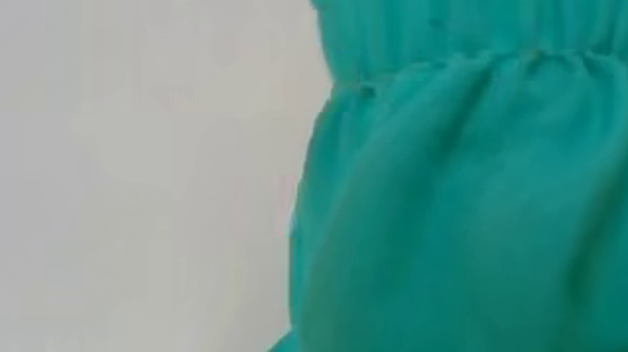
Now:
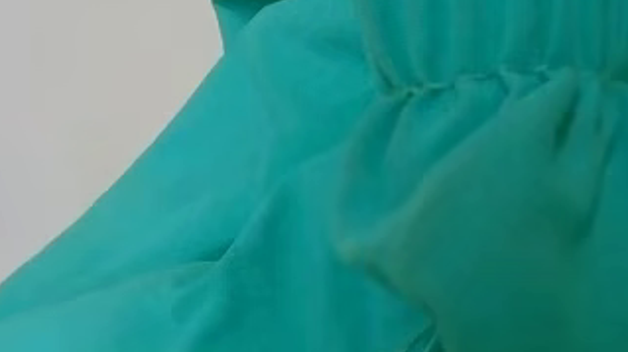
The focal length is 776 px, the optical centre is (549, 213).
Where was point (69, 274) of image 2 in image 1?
out of view
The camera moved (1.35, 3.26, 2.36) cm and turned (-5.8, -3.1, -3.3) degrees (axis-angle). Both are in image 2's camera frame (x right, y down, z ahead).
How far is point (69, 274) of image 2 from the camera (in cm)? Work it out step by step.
Same point in image 1: out of view, so can't triangulate
Depth by eye: about 12.9 cm
